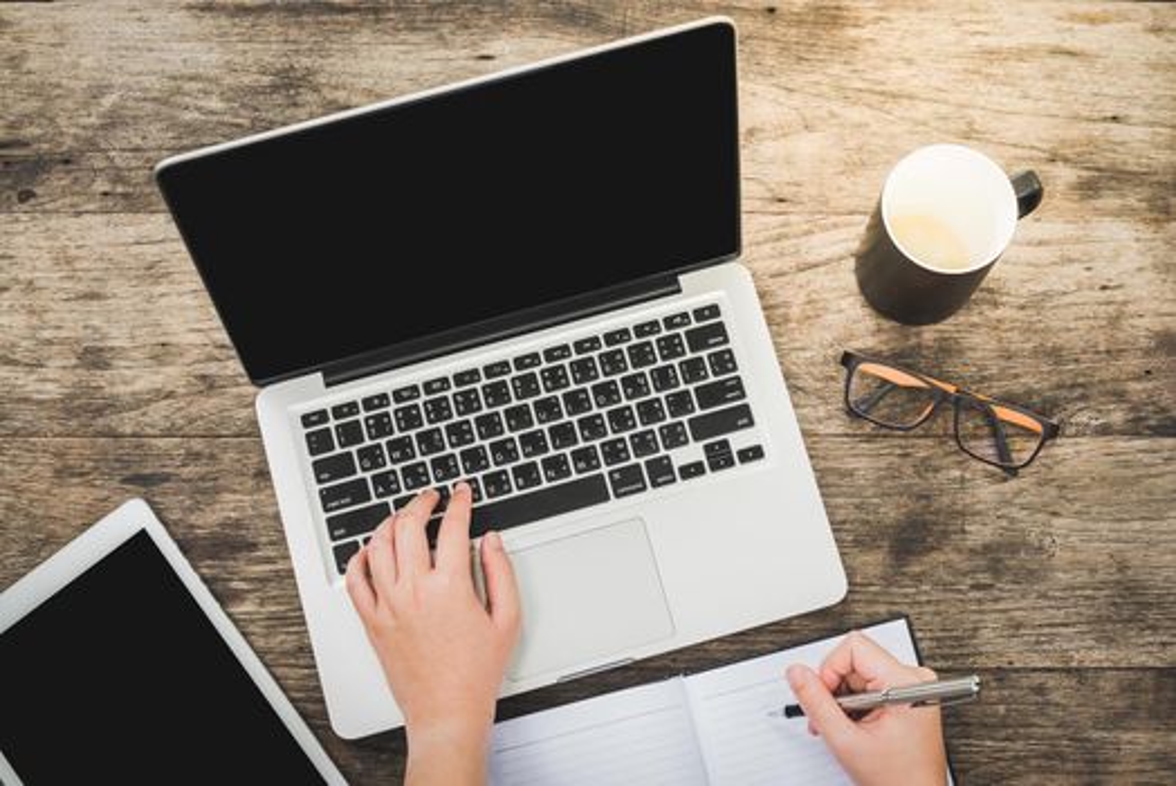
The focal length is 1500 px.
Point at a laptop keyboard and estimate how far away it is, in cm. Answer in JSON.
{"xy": [539, 430], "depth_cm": 93.1}
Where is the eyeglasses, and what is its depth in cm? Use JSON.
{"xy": [928, 396], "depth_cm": 96.0}
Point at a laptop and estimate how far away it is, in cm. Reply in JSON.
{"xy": [521, 349], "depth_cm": 94.1}
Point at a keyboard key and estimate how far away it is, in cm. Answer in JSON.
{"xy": [539, 504], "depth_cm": 92.9}
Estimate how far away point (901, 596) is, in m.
0.95
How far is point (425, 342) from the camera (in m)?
0.93
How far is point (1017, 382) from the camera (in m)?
0.97
